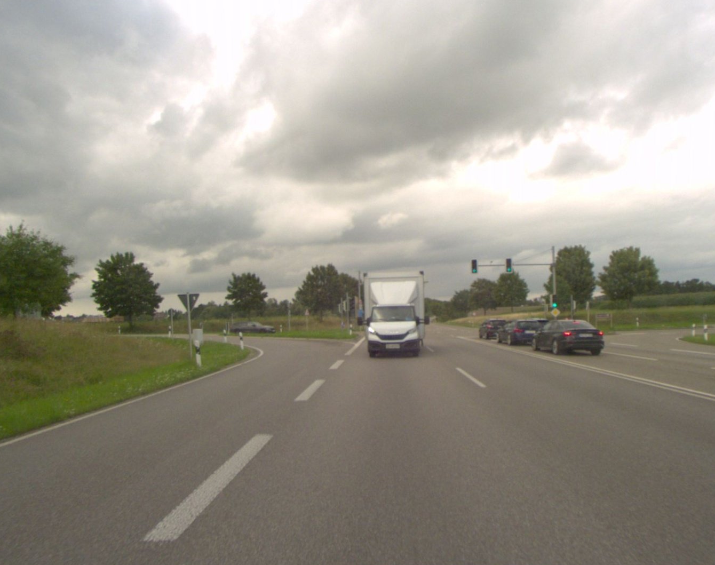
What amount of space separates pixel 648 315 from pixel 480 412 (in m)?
61.8

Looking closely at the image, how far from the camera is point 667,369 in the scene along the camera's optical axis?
1400 cm

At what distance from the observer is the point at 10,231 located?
3016cm

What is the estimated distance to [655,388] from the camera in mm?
10356

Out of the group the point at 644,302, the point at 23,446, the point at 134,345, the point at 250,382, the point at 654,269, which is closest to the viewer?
the point at 23,446

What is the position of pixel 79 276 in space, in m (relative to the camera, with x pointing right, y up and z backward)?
(-18.31, 0.23, -33.43)

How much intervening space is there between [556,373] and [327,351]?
13.3 m

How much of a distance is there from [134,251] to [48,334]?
50.8 metres

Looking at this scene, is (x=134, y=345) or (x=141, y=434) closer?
(x=141, y=434)

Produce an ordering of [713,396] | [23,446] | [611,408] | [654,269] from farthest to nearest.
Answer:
[654,269]
[713,396]
[611,408]
[23,446]

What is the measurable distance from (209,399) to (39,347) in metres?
10.7

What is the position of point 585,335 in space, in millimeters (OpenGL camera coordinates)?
(8637, -2016, -17784)

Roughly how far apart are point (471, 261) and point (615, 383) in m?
31.1

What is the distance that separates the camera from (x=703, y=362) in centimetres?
1598

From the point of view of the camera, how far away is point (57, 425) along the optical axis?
8382mm

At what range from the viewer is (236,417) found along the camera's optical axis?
8.47 m

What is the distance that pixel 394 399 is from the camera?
9.71 metres

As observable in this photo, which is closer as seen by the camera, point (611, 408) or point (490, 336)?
point (611, 408)

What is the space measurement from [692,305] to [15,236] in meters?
77.9

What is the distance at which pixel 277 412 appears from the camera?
886cm

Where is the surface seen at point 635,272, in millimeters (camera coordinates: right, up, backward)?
(39082, 1294, -66308)

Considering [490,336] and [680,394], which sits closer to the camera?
[680,394]

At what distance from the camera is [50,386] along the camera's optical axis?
1351 centimetres
